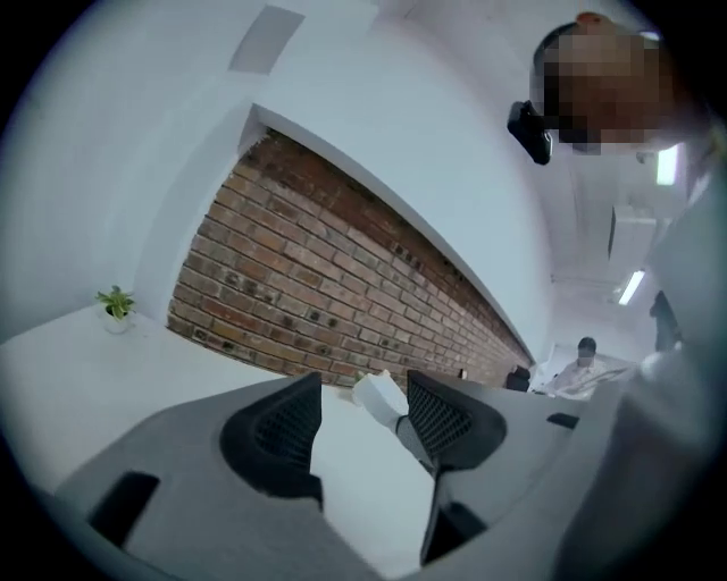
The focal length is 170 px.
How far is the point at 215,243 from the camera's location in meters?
0.44

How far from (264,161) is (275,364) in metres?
0.75

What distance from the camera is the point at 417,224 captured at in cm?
66.9

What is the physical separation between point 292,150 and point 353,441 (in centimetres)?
89.9

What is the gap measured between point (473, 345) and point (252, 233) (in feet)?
5.13

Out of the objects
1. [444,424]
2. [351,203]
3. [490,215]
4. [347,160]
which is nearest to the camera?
[444,424]

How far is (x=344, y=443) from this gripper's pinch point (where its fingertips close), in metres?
0.32

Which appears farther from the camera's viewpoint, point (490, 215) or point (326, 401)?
point (490, 215)

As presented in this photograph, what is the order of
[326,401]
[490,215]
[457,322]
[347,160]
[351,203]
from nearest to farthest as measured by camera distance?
[326,401]
[347,160]
[351,203]
[490,215]
[457,322]

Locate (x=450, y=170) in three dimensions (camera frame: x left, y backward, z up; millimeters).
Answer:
(-390, -628, 534)

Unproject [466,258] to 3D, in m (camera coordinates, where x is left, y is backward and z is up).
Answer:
(-0.503, -0.755, 0.151)

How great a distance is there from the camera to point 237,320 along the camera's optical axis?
1.660 ft

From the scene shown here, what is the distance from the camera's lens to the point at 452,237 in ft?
2.27

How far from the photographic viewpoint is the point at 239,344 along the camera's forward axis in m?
0.51

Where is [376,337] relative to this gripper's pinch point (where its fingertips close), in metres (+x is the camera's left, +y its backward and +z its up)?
(-0.051, -0.655, -0.172)

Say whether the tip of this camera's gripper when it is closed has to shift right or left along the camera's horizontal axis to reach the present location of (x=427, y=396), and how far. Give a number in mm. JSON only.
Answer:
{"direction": "right", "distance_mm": 22}

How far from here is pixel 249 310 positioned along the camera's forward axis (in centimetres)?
52.0

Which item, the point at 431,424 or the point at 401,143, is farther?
the point at 401,143

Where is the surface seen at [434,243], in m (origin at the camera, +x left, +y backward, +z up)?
(-0.331, -0.750, 0.214)

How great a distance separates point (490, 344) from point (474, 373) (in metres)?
0.32

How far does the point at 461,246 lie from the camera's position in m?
0.73

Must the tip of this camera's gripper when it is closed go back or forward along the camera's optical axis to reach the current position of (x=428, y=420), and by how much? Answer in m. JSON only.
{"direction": "back", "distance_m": 0.042}

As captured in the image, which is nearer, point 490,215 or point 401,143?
point 401,143

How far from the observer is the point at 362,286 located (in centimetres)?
69.9

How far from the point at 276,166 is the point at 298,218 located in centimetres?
21.2

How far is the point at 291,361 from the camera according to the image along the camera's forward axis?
0.61 m

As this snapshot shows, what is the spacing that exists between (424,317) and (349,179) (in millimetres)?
752
